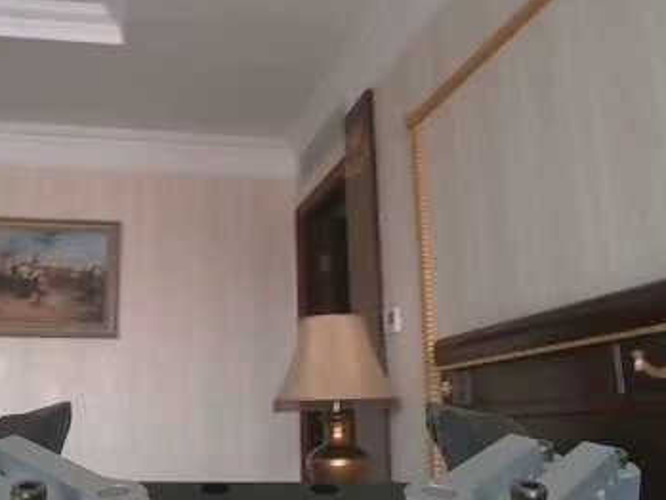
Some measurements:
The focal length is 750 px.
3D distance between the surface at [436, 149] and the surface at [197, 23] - 1.11 m
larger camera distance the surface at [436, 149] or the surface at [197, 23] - the surface at [197, 23]
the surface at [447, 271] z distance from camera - 2.32 m
